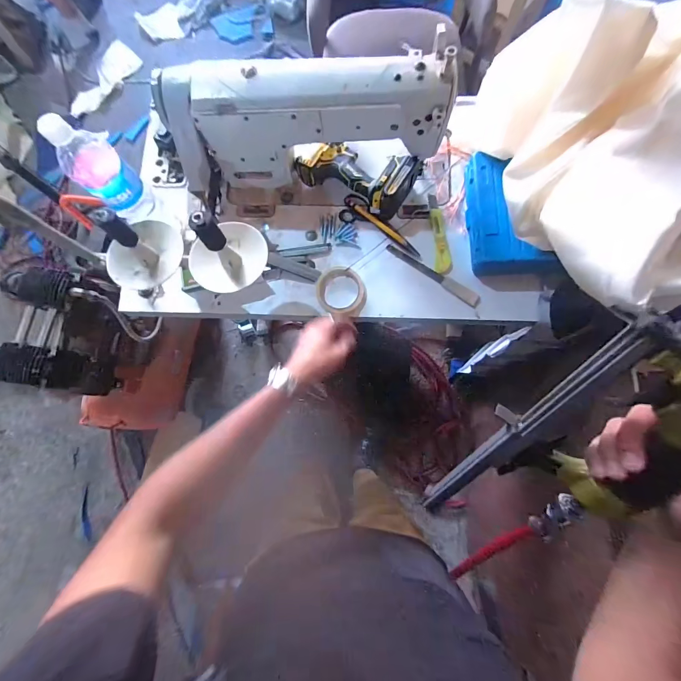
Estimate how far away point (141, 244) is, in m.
0.440
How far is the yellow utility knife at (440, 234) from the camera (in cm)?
66.9
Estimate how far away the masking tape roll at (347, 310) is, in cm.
65.6
